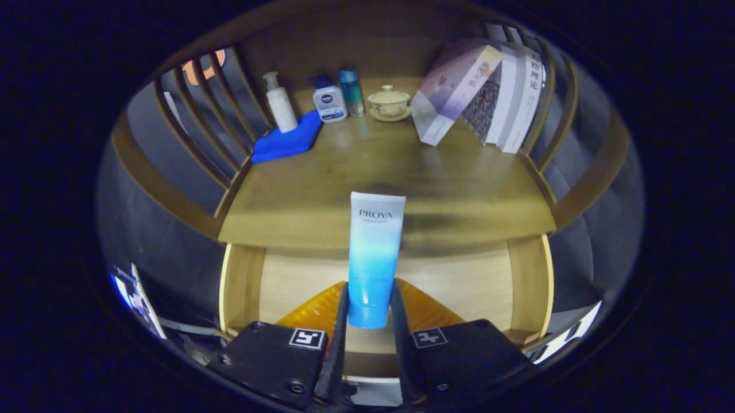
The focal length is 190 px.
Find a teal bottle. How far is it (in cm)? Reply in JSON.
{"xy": [351, 91], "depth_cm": 30.0}
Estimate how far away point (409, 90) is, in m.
0.310
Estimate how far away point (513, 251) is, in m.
0.245
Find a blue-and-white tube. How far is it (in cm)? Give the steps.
Position in the image: (374, 258)
Edge pixels: (349, 259), (397, 263)
Size in pixels = sqrt((397 - 349)^2 + (263 - 259)^2) = 48 px
Real size ≈ 3.2 cm
Distance = focal length * real size / size in pixels = 190 * 3.2 / 48 = 12.7 cm
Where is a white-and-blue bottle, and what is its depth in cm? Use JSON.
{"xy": [329, 100], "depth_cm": 30.0}
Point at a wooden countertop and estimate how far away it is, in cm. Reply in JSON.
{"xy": [448, 201], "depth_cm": 21.5}
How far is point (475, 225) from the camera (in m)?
0.192
